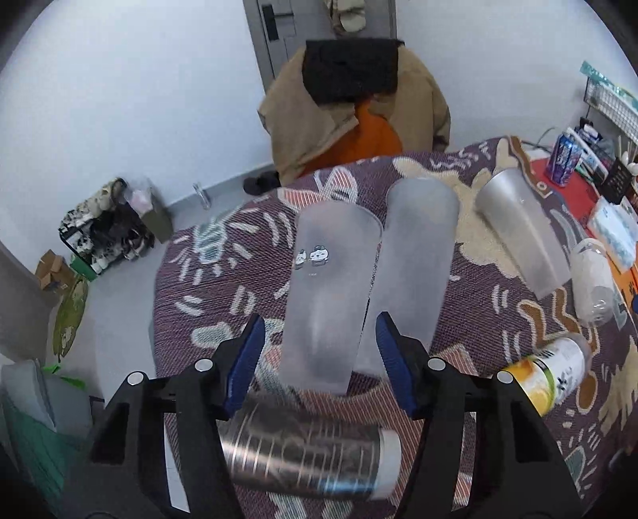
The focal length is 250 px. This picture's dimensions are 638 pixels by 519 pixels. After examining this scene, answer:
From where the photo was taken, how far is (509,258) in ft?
0.791

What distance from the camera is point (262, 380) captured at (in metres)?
0.205

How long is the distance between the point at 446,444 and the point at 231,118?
1543 mm

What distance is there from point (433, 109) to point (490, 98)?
574 millimetres

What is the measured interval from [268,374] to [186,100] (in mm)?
1426

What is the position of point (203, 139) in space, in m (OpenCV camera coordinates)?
(-0.690, -0.694, 1.235)

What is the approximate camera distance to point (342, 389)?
16.1 cm

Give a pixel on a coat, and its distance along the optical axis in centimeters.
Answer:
[351, 112], 67.1 centimeters

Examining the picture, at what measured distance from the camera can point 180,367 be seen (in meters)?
0.200

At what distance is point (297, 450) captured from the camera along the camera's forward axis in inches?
4.48

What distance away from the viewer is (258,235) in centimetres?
27.1

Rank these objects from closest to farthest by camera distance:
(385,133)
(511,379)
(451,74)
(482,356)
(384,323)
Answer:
(511,379), (384,323), (482,356), (385,133), (451,74)

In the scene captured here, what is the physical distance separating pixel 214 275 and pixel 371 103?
683 mm

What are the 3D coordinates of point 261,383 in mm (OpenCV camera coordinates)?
(-54, 119, 204)

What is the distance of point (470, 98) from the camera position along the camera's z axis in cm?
86.1

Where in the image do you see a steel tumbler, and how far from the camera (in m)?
[311,455], 0.112 m

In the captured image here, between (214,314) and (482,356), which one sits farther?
(214,314)

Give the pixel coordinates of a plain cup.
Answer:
[411, 264]

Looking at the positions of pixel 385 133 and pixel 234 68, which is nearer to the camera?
pixel 385 133

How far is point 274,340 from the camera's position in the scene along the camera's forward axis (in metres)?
0.228
